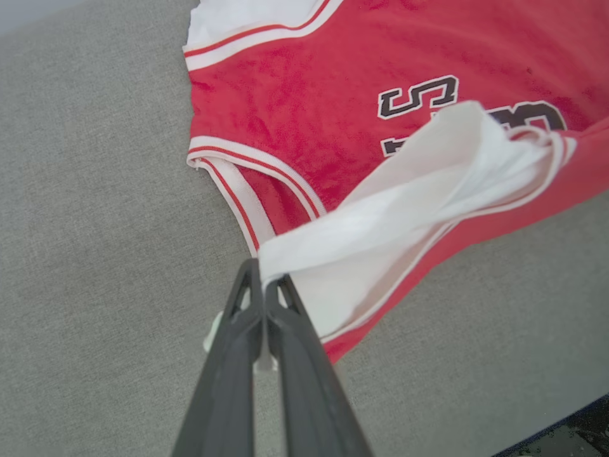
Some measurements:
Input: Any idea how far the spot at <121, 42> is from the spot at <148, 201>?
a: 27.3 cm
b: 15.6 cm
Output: b: 15.6 cm
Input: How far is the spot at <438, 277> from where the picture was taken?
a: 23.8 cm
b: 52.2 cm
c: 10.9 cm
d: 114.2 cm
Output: a: 23.8 cm
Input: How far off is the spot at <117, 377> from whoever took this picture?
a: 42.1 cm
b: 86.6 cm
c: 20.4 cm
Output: c: 20.4 cm
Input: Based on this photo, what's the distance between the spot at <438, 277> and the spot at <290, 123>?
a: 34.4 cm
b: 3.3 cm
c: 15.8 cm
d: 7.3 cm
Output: c: 15.8 cm
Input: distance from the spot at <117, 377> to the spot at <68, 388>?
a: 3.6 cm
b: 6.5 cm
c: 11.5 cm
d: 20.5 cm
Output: a: 3.6 cm
